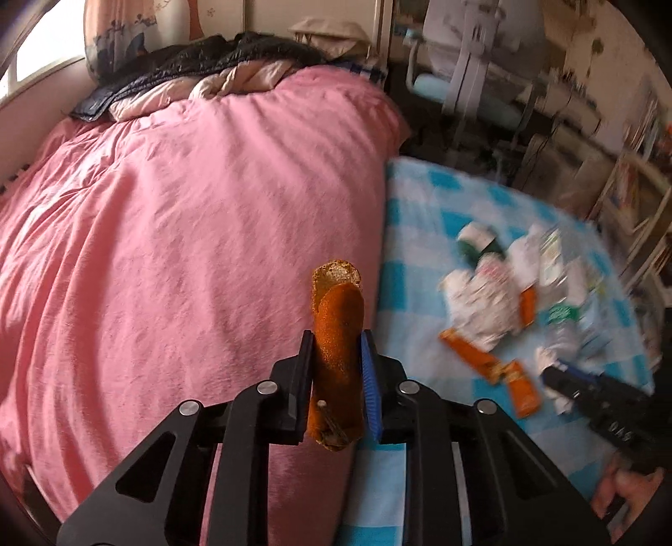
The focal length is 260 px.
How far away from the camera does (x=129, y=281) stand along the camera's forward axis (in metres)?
0.15

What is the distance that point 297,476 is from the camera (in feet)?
0.32

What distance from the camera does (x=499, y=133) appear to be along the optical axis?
4.170 ft

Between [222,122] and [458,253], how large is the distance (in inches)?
14.98

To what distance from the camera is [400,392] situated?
0.08 m

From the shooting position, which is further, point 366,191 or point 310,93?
point 310,93

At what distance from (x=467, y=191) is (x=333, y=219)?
0.26 meters

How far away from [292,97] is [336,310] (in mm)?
475

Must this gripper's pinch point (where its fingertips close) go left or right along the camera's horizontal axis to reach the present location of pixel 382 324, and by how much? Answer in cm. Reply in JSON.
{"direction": "right", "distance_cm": 3.8}

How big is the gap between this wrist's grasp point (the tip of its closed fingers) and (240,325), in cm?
5.3

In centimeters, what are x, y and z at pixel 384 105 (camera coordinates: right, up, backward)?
(11.7, 38.5, -49.5)

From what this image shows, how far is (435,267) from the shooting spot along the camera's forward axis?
0.788 ft

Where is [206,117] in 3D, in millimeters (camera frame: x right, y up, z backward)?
(-226, 275, -355)

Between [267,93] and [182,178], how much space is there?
32.9cm

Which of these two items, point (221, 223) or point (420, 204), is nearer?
point (221, 223)

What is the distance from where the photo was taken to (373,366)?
9.0cm

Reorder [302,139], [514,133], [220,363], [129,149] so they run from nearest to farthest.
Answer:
[220,363]
[302,139]
[129,149]
[514,133]

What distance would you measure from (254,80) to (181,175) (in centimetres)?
51.2

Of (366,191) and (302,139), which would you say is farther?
(302,139)

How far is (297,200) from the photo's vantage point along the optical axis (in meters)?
0.21

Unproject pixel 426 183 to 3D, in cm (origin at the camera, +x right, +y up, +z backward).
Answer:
(13.3, 13.0, -34.2)

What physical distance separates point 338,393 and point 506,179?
5.386ft

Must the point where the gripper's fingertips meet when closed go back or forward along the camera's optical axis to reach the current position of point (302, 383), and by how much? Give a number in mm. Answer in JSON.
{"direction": "back", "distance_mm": 48}

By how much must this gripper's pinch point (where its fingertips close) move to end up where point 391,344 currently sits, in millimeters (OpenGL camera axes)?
(43, -18, -55)

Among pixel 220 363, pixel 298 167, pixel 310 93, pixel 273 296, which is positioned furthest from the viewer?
pixel 310 93

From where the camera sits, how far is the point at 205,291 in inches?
5.77

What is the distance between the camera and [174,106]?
1.487 feet
